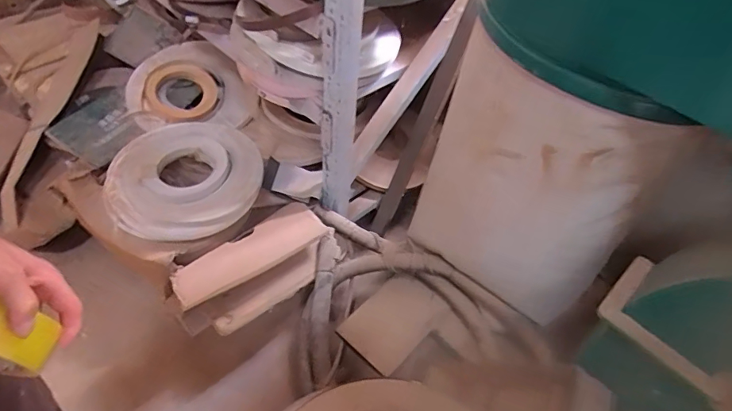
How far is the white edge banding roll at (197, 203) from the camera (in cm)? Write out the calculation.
Opposite edges: (103, 182), (261, 181)
True size ≈ 38.8 cm
Size in the image = √((261 − 103)² + (182 − 181)²) = 158 px
Focal length ≈ 460 px
Distance = focal length × true size / size in the image = 460 × 38.8 / 158 = 113.0 cm
